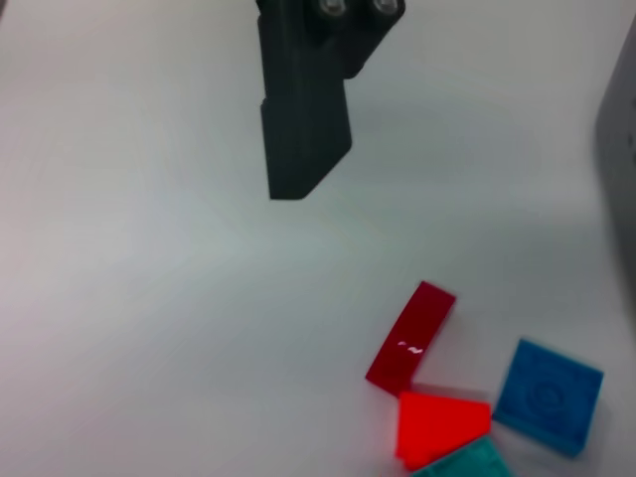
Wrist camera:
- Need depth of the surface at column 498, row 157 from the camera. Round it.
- Roughly 30 centimeters.
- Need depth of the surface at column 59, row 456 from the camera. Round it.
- Roughly 22 centimeters.
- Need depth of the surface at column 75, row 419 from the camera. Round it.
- Roughly 23 centimeters.
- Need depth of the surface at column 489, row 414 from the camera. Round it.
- Roughly 21 centimeters.
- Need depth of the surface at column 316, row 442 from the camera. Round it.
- Roughly 22 centimeters.
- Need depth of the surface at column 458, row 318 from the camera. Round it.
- Roughly 25 centimeters.
